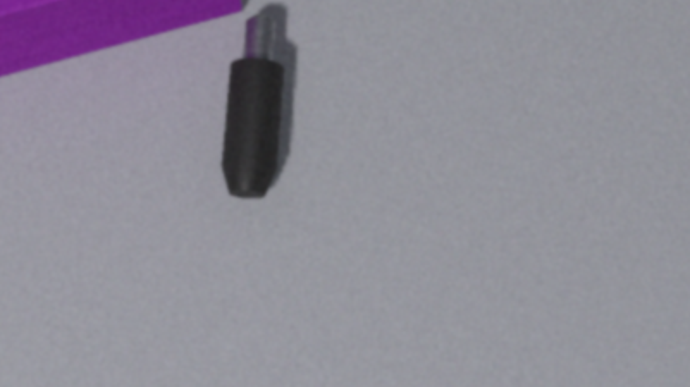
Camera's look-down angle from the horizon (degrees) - 76 degrees
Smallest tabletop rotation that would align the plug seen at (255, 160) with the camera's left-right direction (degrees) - 87 degrees
